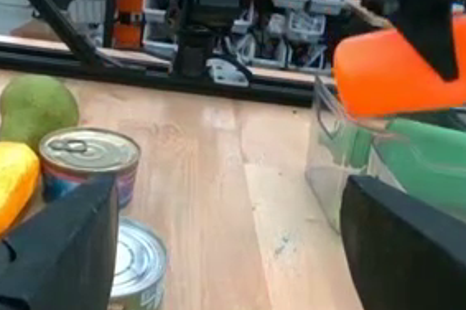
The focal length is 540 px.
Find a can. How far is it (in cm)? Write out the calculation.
Pixel: (83, 152)
Edges: (42, 161), (135, 170)
Span in the image = sqrt((135 - 42)^2 + (170 - 161)^2) = 93 px
Physical span ≈ 7.5 cm
Distance = focal length * physical span / span in the image = 540 * 7.5 / 93 = 43.5 cm
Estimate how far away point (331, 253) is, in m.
0.427
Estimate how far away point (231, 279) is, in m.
0.378
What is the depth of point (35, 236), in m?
0.076
